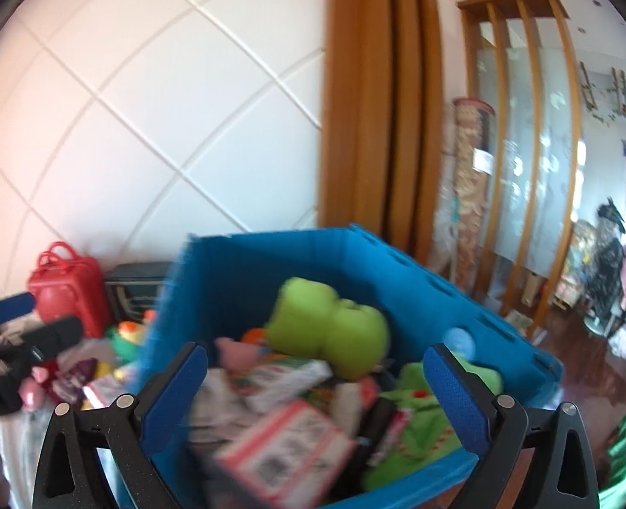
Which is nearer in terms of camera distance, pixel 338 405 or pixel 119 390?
pixel 338 405

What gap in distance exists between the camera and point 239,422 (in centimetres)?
21.0

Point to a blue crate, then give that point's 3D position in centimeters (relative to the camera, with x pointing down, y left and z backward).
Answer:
(410, 271), at (2.7, -16.2, -41.2)

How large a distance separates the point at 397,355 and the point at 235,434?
32.5cm

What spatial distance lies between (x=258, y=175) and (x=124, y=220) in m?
0.448

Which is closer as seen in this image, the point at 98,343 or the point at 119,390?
the point at 119,390

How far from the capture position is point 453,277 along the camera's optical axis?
1061 millimetres

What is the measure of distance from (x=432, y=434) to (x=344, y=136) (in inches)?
29.90

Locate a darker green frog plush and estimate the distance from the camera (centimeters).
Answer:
(423, 424), 25.1 centimeters

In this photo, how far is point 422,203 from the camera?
89.5 cm

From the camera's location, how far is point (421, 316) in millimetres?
381

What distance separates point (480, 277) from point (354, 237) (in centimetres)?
99.7

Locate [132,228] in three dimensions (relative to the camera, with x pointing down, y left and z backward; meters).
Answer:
(-0.087, 0.548, -0.662)

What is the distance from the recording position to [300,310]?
38.9 cm

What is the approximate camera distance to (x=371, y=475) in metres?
0.220

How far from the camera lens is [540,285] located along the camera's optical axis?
2005 millimetres

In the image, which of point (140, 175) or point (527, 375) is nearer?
point (527, 375)

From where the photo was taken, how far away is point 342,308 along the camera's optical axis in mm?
412

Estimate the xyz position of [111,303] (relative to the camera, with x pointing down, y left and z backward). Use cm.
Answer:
(13.2, 58.2, -58.3)

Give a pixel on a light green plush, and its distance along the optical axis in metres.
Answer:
(330, 326), 0.385 metres
